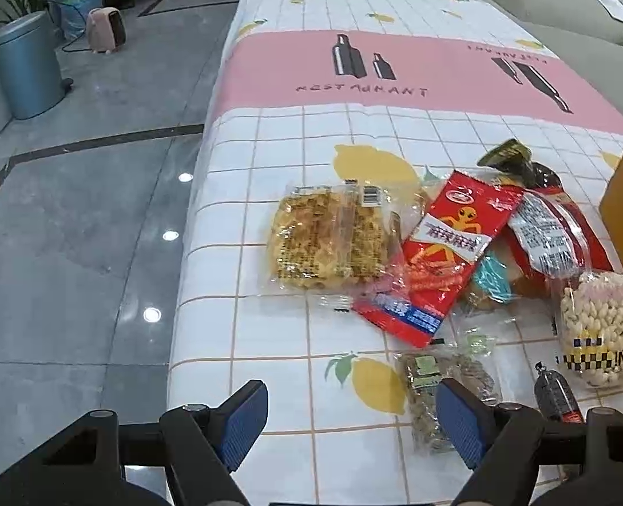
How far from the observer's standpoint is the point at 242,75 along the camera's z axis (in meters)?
0.54

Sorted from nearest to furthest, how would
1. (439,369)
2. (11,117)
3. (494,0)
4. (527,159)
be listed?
(439,369), (527,159), (494,0), (11,117)

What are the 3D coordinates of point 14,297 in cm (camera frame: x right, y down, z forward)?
(-68.1, 8.4, 79.9)

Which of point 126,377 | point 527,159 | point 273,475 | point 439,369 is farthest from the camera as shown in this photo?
point 126,377

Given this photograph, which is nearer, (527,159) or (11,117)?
(527,159)

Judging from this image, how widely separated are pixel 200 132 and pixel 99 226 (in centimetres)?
42.4

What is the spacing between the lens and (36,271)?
2.781 ft

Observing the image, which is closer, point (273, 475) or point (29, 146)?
point (273, 475)

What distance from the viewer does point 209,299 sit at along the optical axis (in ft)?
0.95

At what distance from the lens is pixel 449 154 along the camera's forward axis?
408mm

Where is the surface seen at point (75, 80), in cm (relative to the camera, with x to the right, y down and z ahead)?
(-106.2, -78.1, 158.3)

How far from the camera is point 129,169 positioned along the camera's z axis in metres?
1.08

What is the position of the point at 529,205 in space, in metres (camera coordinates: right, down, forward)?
(0.156, -0.037, 0.280)

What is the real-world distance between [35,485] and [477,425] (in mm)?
103

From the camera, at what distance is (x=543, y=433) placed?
0.262 ft

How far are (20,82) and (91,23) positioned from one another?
0.61 meters

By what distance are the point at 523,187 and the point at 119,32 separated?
2.08 meters

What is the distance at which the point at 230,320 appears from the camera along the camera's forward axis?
0.909ft

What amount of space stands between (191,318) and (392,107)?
334mm

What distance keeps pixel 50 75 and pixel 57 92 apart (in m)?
0.09

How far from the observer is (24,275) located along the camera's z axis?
0.84m

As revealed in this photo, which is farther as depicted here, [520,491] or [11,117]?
[11,117]

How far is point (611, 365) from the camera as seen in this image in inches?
8.49
